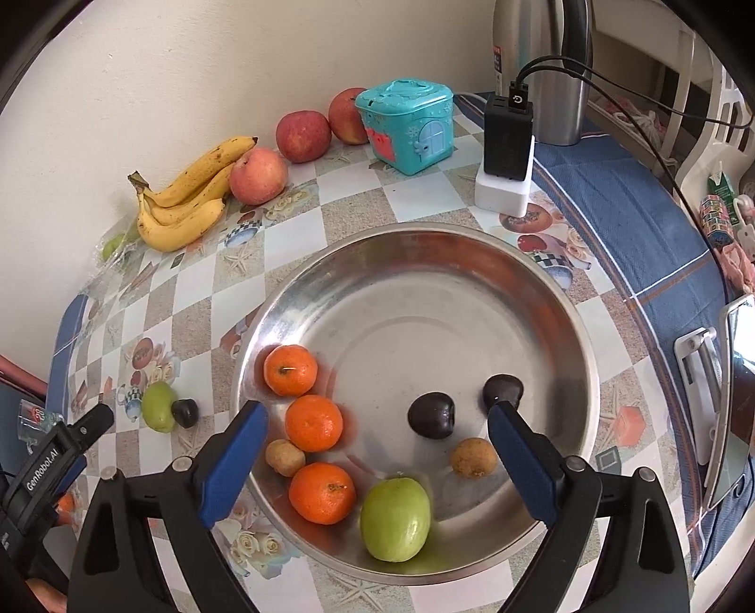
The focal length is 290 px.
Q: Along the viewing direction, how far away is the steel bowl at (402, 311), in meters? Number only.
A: 0.214
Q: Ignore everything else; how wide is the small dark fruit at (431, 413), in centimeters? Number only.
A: 2.7
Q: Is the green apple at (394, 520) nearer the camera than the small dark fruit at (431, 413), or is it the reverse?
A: green apple
